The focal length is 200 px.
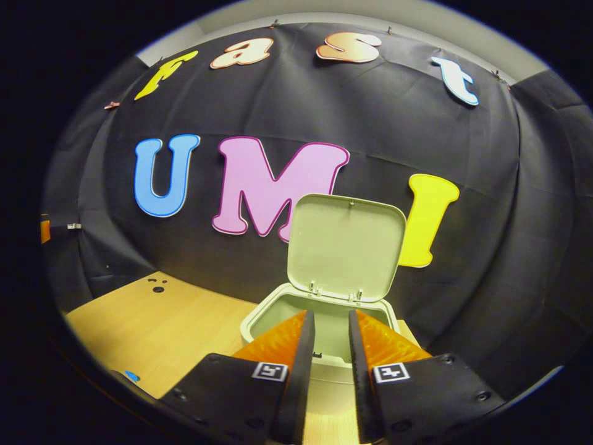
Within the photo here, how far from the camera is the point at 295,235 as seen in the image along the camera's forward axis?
339 millimetres

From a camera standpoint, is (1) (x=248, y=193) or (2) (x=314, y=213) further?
(1) (x=248, y=193)

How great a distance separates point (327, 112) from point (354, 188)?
0.237 metres

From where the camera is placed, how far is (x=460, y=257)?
1.467 feet

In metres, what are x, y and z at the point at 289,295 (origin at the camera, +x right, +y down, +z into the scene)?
(-0.018, 0.153, 0.347)

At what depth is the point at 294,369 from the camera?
0.066 meters

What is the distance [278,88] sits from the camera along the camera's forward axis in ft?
1.397

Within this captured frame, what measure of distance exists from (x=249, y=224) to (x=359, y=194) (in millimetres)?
306

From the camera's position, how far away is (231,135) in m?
0.474

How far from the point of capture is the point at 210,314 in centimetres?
57.3

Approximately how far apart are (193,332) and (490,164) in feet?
3.539

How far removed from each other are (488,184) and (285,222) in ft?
2.043

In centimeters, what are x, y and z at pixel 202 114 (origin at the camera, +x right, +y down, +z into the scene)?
(-30.6, -36.8, 46.4)

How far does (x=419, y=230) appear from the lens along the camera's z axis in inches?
17.80

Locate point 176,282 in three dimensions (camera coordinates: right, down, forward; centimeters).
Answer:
(-56.2, 29.1, 74.2)

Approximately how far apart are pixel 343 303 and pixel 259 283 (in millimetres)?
367

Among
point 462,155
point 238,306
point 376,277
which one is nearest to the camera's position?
point 376,277

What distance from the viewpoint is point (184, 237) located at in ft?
1.982

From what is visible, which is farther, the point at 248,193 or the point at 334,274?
the point at 248,193

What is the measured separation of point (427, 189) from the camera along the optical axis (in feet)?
1.359

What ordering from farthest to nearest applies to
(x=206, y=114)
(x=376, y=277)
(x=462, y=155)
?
(x=206, y=114) > (x=462, y=155) > (x=376, y=277)

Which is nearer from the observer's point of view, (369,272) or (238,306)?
(369,272)

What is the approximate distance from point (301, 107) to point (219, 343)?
2.481 ft
